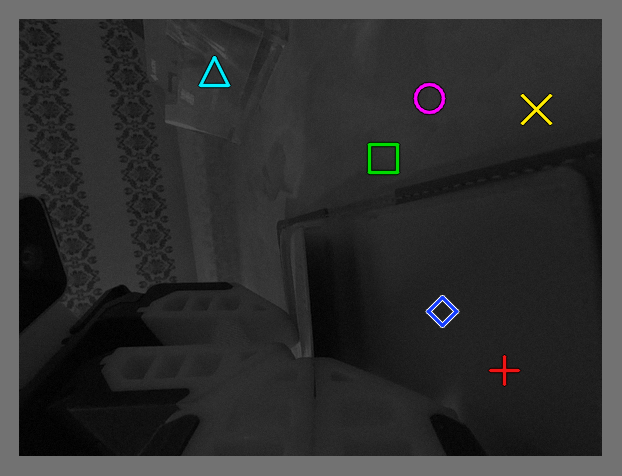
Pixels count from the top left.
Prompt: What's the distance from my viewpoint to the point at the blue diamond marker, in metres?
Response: around 0.078 meters

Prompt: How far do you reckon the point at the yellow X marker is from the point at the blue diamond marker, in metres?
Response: around 0.043 meters

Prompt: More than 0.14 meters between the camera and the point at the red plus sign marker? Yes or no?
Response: no

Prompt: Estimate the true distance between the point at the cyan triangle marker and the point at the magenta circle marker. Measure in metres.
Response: around 0.132 meters

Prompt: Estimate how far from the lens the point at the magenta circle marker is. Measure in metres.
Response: around 0.081 meters

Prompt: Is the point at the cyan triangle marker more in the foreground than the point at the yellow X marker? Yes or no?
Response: no

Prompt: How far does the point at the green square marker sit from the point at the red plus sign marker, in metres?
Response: around 0.060 meters

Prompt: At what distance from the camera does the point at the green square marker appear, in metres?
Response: around 0.100 meters

